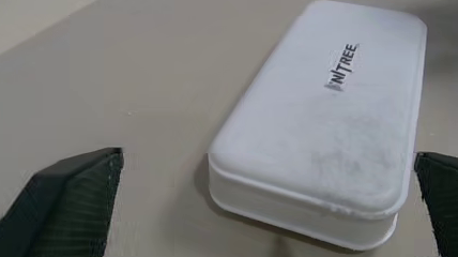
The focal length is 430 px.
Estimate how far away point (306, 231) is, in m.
0.173
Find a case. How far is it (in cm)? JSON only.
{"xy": [329, 120], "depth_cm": 19.3}
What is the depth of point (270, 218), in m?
0.177
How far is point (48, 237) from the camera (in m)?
0.064
